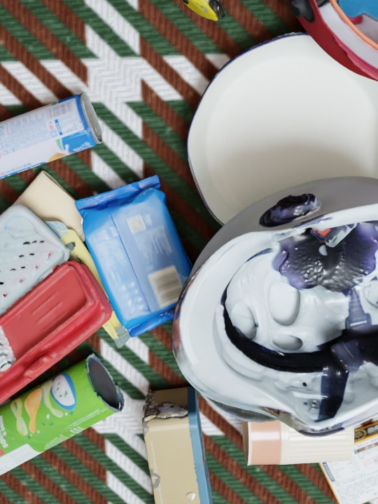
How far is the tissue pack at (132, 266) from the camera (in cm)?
66.3
